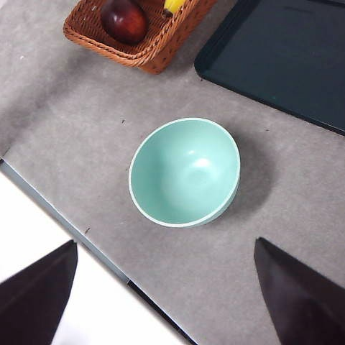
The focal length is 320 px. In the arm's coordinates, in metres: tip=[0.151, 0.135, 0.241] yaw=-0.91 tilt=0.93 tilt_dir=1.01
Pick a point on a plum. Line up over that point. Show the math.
Plum: at (123, 19)
Going straight down, the gripper lands at: (261, 305)
Gap right in the image ≈ -0.134 m
Gap up in the image ≈ 0.370 m
Image right, in the arm's axes = (cos(yaw), sin(yaw)) = (cos(-0.91), sin(-0.91)) = (0.614, -0.790)
Image up, in the arm's axes = (-sin(yaw), cos(yaw)) = (0.790, 0.614)
Move = gap right · image right + gap up · image up = -0.134 · (0.614, -0.790) + 0.370 · (0.790, 0.614) = (0.210, 0.333) m
Goal = tip + move = (0.151, 0.135) + (0.210, 0.333) = (0.361, 0.468) m
Distance to move = √(0.210² + 0.333²) = 0.394 m
Lined up to begin with (within 0.02 m)? 0.394 ≥ 0.02, so no
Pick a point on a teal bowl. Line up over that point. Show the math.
Teal bowl: at (183, 172)
Going straight down, the gripper lands at: (261, 305)
Gap right in the image ≈ -0.068 m
Gap up in the image ≈ 0.141 m
Image right, in the arm's axes = (cos(yaw), sin(yaw)) = (cos(-0.91), sin(-0.91)) = (0.614, -0.790)
Image up, in the arm's axes = (-sin(yaw), cos(yaw)) = (0.790, 0.614)
Move = gap right · image right + gap up · image up = -0.068 · (0.614, -0.790) + 0.141 · (0.790, 0.614) = (0.070, 0.140) m
Goal = tip + move = (0.151, 0.135) + (0.070, 0.140) = (0.221, 0.275) m
Distance to move = √(0.070² + 0.140²) = 0.157 m
Lined up to begin with (within 0.02 m)? 0.157 ≥ 0.02, so no
